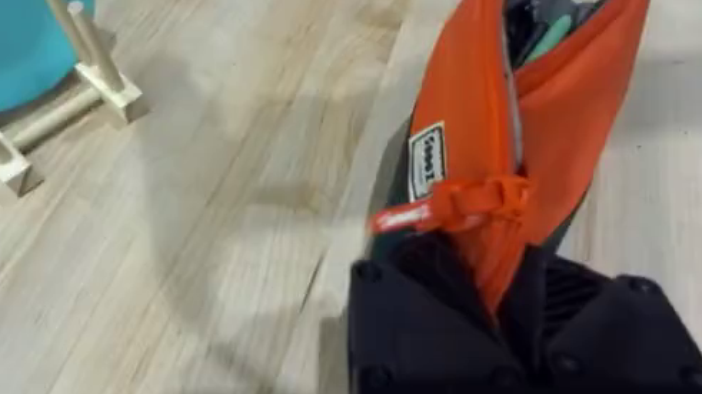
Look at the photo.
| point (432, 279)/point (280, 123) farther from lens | Point (280, 123). |
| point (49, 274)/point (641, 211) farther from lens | Point (641, 211). |
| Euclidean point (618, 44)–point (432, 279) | 11 centimeters. |
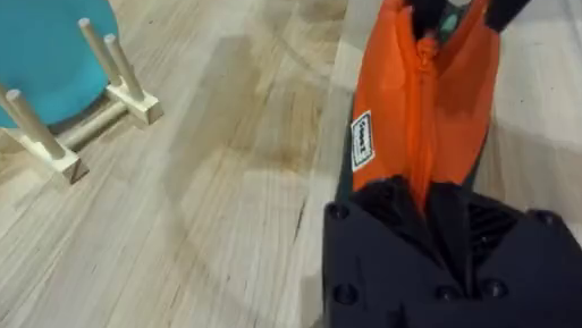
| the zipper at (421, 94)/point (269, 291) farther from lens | Point (269, 291). |
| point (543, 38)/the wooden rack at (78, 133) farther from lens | Point (543, 38). |
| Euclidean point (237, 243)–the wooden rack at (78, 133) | 14 centimeters. |
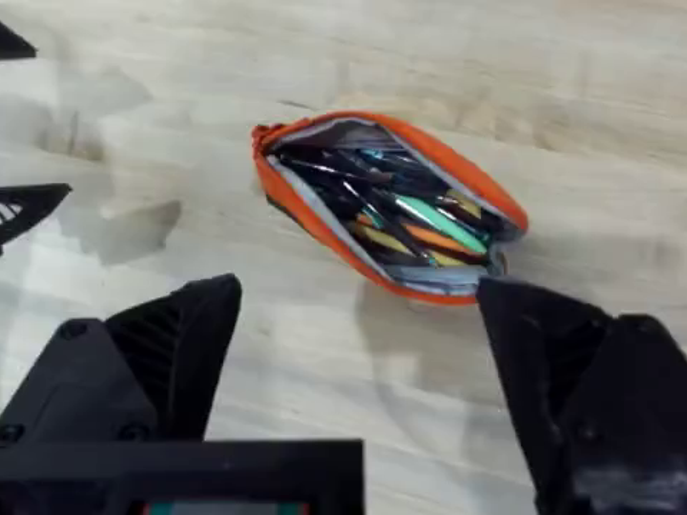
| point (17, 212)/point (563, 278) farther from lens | Point (563, 278). |
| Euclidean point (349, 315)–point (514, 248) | 15 centimeters. |
